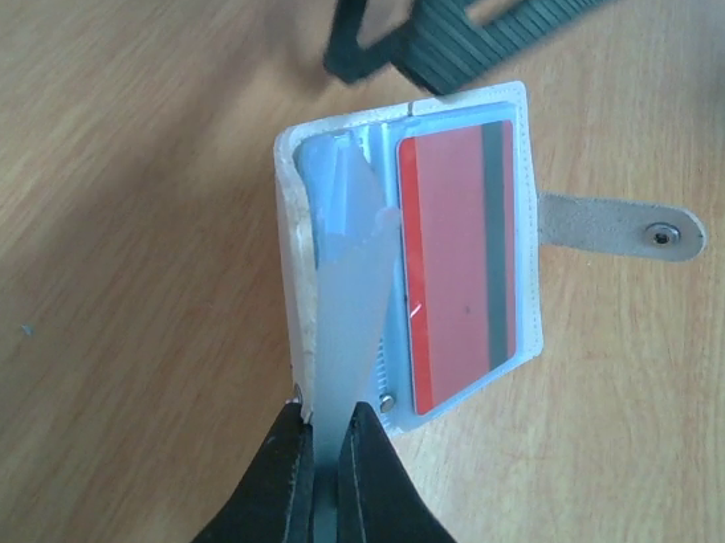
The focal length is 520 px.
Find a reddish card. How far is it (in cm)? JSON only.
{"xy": [455, 174], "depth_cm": 15.1}
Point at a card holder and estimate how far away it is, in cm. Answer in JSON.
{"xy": [414, 219], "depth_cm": 14.2}
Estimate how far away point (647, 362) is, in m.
0.224
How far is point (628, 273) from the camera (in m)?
0.242
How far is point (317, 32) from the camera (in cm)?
22.6
